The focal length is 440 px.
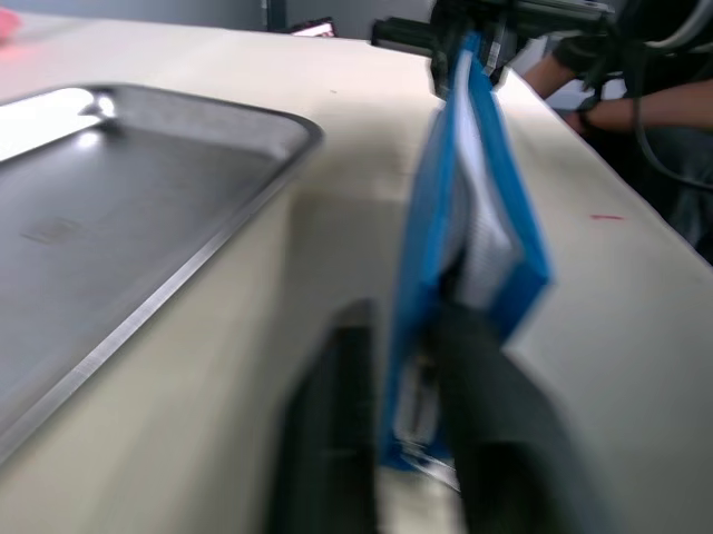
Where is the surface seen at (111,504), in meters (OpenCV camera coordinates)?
(-0.069, 0.068, 0.122)

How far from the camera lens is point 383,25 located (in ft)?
0.782

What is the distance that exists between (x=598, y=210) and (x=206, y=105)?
279mm

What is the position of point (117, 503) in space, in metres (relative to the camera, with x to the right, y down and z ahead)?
(-0.068, 0.067, 0.123)

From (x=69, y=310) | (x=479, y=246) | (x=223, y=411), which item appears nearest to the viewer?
(x=479, y=246)

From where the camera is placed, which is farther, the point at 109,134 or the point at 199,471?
the point at 109,134

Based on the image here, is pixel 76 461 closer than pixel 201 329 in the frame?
Yes

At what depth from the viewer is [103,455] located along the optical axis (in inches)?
5.20

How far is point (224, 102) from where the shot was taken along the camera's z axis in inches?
12.43

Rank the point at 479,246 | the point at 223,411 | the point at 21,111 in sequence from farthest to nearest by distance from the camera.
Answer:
1. the point at 21,111
2. the point at 223,411
3. the point at 479,246

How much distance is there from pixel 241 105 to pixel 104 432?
244mm

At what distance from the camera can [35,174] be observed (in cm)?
27.8

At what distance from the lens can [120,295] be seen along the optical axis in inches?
7.44

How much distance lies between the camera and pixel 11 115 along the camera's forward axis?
0.272 m

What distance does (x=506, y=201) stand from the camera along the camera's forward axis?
0.322ft

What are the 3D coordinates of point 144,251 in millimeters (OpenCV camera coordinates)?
(-105, -7, 215)

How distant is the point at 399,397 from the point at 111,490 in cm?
9.1

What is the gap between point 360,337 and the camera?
0.256 ft

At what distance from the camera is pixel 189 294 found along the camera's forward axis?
0.613ft

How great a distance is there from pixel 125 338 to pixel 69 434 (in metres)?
0.034

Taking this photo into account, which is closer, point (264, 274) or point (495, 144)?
point (495, 144)

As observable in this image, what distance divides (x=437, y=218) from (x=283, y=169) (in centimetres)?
17.2

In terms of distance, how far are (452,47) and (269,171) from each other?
13.5 cm
